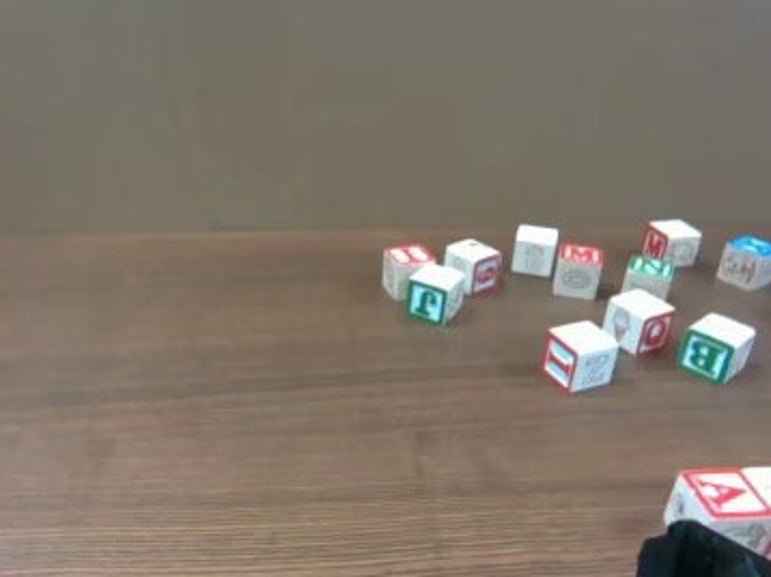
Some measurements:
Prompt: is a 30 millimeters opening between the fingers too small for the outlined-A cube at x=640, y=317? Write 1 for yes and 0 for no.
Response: 1

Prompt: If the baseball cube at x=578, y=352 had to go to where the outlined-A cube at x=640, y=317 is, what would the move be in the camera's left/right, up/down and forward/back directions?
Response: right: 54 millimeters, up: 20 millimeters and forward: 37 millimeters

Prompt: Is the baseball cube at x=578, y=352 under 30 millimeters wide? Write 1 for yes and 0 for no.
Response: 0

